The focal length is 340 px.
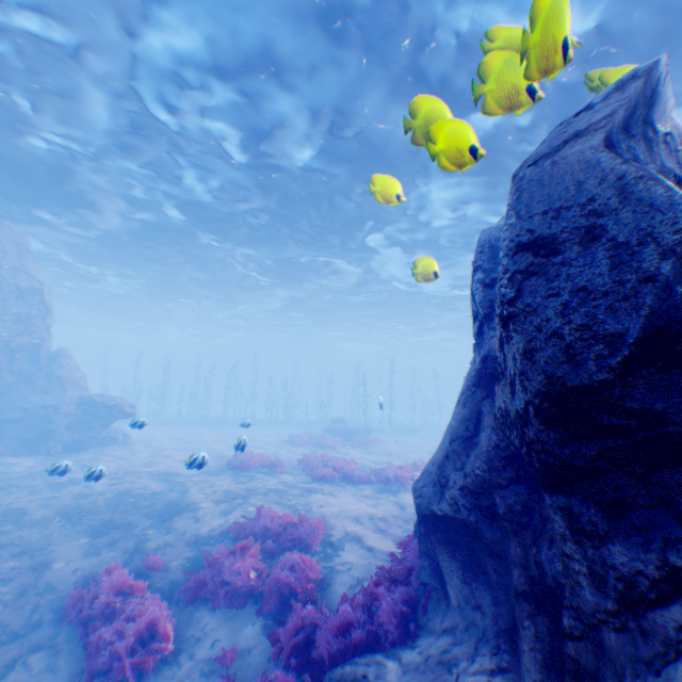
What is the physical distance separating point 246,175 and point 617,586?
16.4 meters

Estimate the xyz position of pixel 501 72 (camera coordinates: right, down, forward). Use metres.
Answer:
(1.55, -2.58, 3.29)

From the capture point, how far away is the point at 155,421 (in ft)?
125

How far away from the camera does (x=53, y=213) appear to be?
18.6 metres

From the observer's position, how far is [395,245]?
825 inches

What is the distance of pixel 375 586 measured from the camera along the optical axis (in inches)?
225

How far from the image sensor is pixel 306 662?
201 inches

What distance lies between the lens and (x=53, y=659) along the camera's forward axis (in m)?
5.88

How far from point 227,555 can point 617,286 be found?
861 centimetres

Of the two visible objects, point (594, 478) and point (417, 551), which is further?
point (417, 551)

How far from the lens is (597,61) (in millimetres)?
9328

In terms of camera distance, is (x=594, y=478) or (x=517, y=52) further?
(x=517, y=52)

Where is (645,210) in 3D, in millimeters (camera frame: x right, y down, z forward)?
(2124, -911, 2381)

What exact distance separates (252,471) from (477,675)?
1310 centimetres

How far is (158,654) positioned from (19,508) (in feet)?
25.3

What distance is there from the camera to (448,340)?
2078 inches

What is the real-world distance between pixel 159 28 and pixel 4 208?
16.3m

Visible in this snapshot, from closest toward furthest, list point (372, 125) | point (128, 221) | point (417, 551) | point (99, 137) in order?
point (417, 551), point (372, 125), point (99, 137), point (128, 221)

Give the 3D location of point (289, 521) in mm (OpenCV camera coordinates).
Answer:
(-1357, 4742, 8953)

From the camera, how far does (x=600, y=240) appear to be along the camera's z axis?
8.38 ft

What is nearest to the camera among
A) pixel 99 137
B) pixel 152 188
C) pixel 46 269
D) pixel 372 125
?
pixel 372 125

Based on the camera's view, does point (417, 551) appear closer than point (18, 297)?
Yes

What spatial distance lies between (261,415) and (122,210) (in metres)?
44.0
